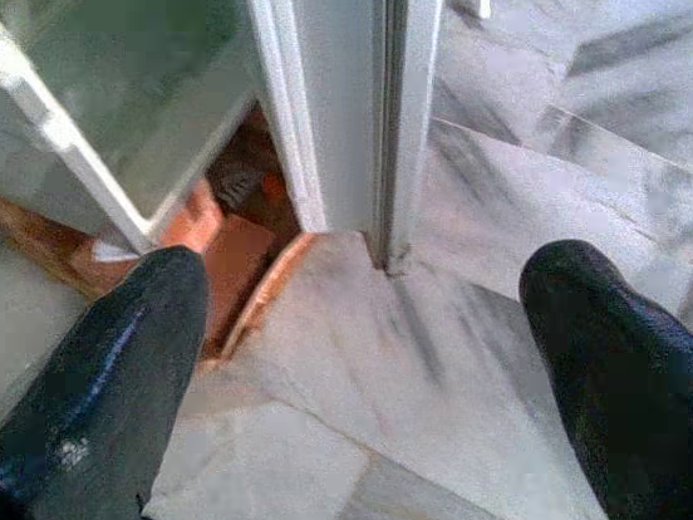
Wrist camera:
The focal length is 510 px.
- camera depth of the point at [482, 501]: 68.6 centimetres
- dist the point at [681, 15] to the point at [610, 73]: 25.7 centimetres
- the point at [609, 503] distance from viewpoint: 7.8 centimetres
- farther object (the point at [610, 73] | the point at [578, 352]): the point at [610, 73]
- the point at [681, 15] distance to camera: 112.2 centimetres
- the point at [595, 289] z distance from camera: 8.1 centimetres
